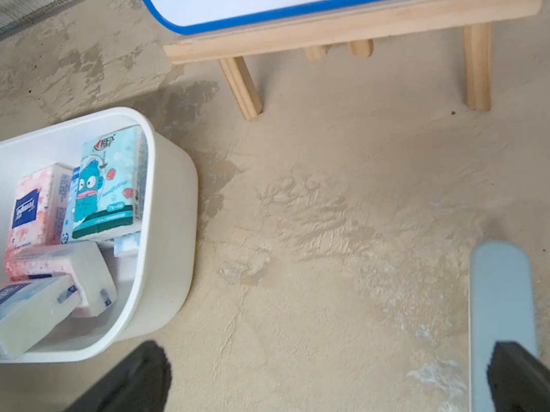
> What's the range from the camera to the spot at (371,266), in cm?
Close to 23.3cm.
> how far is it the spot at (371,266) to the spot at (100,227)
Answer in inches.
My estimate is 7.8in.
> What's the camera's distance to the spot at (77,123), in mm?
307mm or so.
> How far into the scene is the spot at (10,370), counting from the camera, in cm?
It's 37.7cm away.
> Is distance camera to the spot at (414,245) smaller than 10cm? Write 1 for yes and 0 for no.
0
